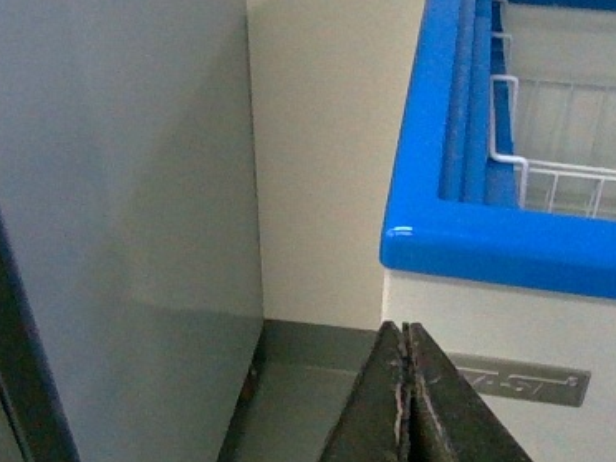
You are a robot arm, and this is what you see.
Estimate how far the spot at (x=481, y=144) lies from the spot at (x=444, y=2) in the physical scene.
13 cm
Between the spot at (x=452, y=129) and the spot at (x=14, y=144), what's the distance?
26 cm
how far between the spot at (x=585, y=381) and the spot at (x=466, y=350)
6 cm
